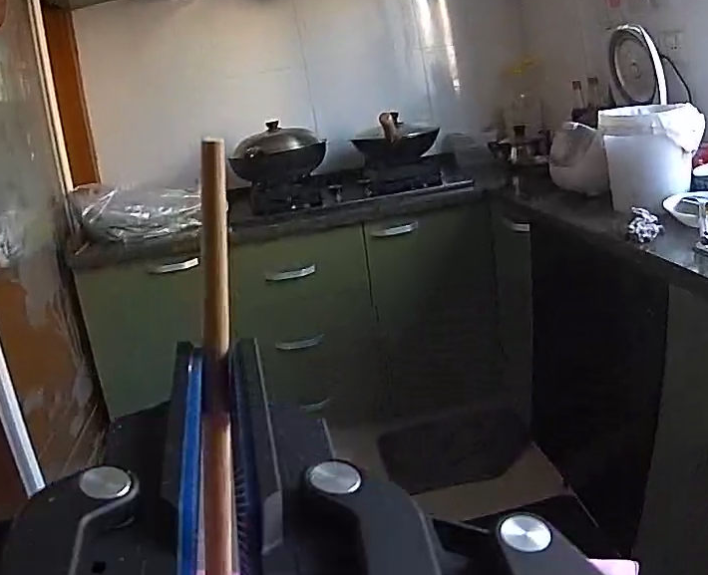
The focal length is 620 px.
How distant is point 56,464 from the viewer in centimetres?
143.2

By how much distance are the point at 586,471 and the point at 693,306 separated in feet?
2.173

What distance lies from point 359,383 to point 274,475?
1.889m

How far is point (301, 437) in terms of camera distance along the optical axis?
0.095m

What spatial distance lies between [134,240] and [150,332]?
286 mm

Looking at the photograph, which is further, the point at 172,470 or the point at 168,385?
the point at 168,385

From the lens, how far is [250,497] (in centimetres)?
8.2

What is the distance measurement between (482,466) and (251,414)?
1.822 meters

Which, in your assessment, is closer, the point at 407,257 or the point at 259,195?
the point at 407,257

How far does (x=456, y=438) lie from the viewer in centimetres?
194.0

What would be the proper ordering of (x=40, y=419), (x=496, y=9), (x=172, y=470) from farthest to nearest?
(x=496, y=9)
(x=40, y=419)
(x=172, y=470)

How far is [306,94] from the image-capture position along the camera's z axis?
2.175 m

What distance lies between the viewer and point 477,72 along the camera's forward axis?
2286 millimetres

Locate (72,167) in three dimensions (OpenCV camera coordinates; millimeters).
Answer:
(-948, -401, 1895)

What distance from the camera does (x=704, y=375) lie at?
35.84 inches

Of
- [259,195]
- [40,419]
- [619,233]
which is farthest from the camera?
[259,195]

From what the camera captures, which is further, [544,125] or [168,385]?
[544,125]

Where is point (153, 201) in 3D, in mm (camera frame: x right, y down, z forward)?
(-608, -259, 1784)

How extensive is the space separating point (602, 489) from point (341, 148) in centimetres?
146.0

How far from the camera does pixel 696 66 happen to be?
1.442 metres

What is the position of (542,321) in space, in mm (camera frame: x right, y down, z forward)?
(510, 98, 1595)

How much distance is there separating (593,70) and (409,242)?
0.893 metres

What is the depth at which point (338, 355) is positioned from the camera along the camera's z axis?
75.18 inches
